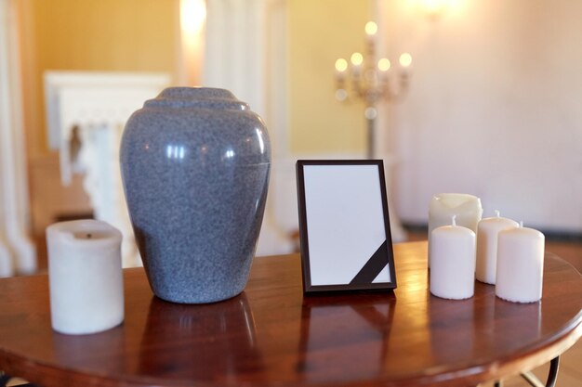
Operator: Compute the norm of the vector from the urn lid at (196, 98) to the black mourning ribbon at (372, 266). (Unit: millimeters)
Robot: Looks like 315 mm.
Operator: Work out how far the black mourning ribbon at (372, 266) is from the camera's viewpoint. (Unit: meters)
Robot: Somewhere near 1.060 m.
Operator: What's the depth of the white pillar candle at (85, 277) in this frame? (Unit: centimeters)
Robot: The camera is 90.2 cm from the white pillar candle at (85, 277).
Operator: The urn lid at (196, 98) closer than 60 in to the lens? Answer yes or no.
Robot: yes
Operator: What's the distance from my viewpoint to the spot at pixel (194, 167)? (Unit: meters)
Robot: The camera is 0.949 m from the spot at pixel (194, 167).
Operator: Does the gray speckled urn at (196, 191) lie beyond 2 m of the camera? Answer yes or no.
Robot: no
